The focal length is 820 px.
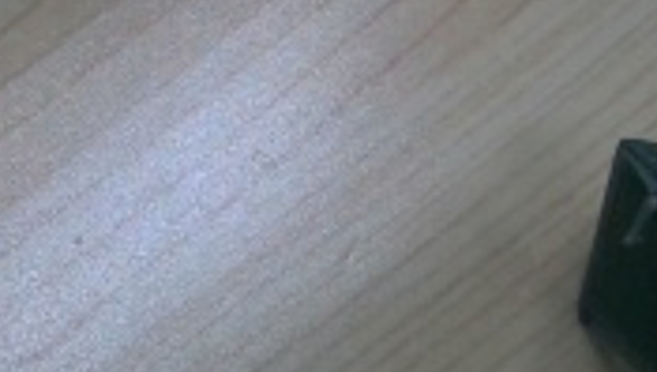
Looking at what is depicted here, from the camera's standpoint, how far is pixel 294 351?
0.319ft

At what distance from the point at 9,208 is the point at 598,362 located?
0.239ft

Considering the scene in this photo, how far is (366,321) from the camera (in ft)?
0.330

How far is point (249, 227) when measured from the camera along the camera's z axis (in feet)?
0.334

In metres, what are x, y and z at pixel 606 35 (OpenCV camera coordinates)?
(0.038, -0.021, 0.125)

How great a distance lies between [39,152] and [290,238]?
34 millimetres

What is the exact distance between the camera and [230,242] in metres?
0.100

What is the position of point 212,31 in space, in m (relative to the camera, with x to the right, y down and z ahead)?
(-0.016, -0.021, 0.111)

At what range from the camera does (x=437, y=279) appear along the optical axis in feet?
0.344

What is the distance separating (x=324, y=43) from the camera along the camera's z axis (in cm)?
11.5

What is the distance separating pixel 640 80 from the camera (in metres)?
0.123

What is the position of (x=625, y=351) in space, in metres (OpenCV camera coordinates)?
(0.030, 0.017, 0.095)

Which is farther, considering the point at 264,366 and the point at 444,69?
the point at 444,69

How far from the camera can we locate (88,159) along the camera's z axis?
0.329 ft

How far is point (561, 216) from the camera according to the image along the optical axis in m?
0.112

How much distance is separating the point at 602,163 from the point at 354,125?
0.033 metres

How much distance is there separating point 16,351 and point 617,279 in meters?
0.064

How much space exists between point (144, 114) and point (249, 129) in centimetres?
1.4
